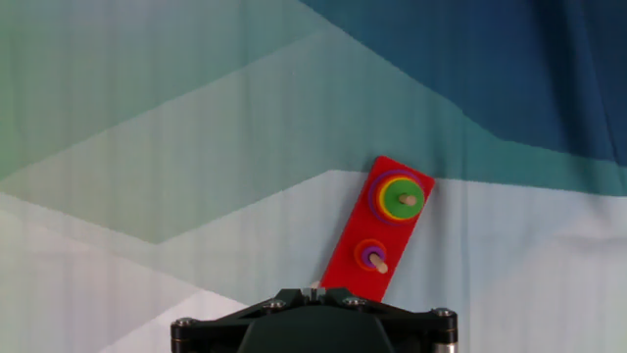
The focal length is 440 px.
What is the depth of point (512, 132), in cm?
43.2
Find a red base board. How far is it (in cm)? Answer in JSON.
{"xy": [350, 257], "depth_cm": 41.7}
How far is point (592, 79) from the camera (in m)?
0.431
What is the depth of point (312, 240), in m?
0.426
